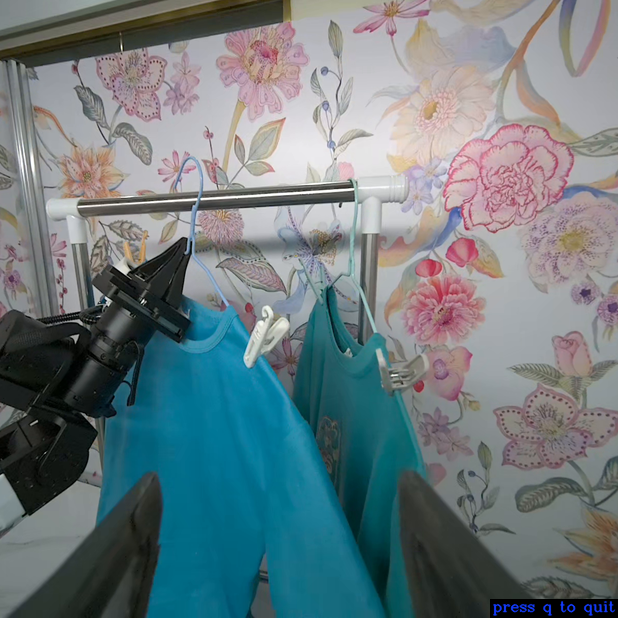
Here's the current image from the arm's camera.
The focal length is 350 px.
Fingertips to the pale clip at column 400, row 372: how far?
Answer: About 0.191 m
